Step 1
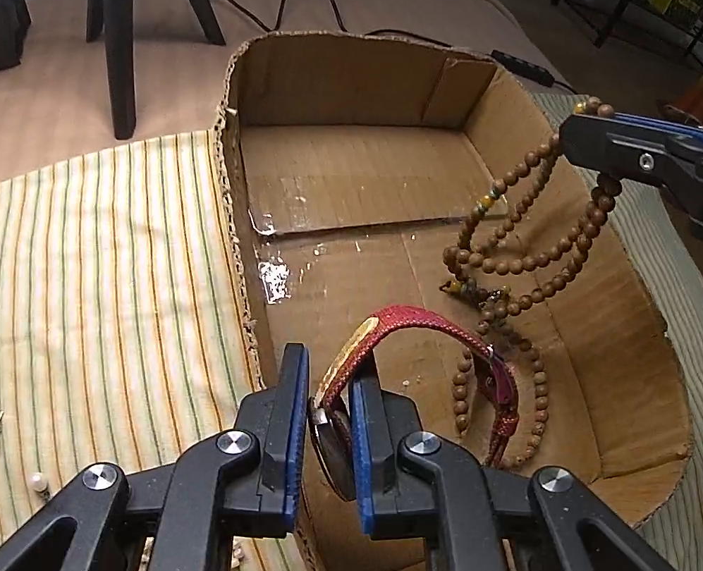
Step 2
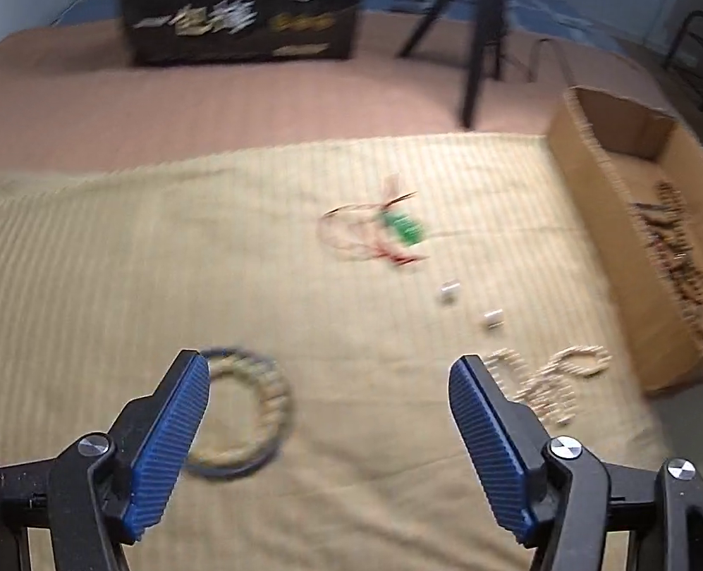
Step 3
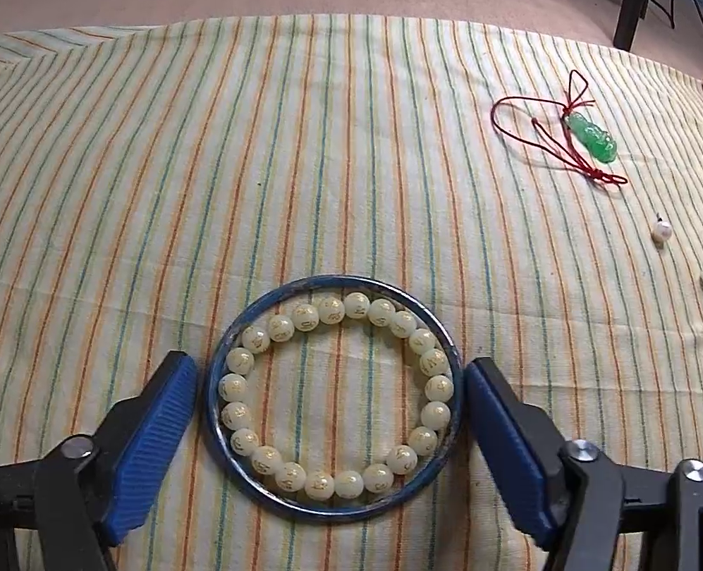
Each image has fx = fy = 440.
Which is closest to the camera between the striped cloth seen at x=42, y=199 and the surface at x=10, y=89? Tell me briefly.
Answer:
That's the striped cloth seen at x=42, y=199.
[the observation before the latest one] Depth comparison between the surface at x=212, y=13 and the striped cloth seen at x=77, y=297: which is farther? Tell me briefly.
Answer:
The surface at x=212, y=13 is further.
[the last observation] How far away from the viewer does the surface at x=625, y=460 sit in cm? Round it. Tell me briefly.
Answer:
Around 11 centimetres.
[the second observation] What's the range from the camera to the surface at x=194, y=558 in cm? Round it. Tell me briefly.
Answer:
Maybe 17 centimetres.
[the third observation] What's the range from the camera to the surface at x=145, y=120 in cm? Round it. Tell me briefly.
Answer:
Its depth is about 15 centimetres.
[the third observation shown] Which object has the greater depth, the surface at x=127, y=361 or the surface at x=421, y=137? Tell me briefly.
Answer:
the surface at x=421, y=137
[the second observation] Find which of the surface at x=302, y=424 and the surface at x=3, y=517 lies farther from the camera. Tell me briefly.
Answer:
I'd go with the surface at x=302, y=424.
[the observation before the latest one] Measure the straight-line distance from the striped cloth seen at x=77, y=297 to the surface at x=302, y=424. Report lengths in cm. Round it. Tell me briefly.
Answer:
Just about 15 centimetres.
